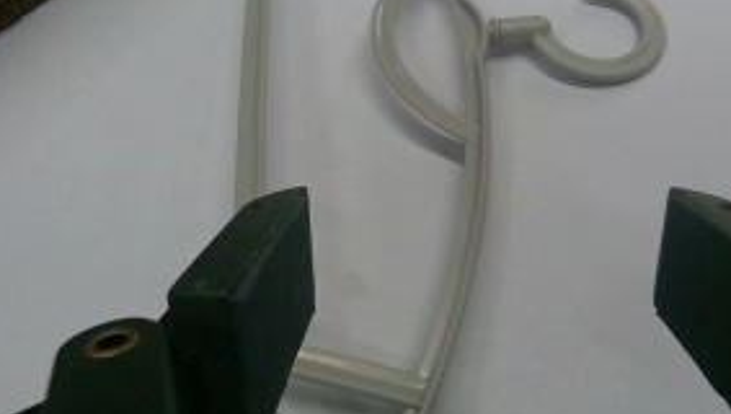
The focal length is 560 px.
the depth at pixel (533, 153)? Round it. Reply in plain English.
=> Roughly 23 cm.
depth check: pixel (468, 115) vs pixel (207, 298), which is farther
Reply in plain English.
=> Pixel (468, 115) is the more distant one.
what is distance of pixel (295, 151) to the camera
Round it. Reply in plain English.
=> Close to 25 cm.
